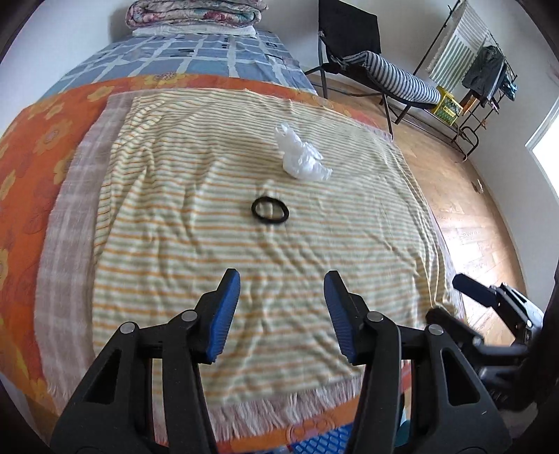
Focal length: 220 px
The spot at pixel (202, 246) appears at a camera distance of 19.8 centimeters.
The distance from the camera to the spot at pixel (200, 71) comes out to 45.9 centimeters.
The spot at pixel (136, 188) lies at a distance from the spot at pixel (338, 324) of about 23.7 centimeters.
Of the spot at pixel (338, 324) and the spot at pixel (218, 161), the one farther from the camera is the spot at pixel (218, 161).
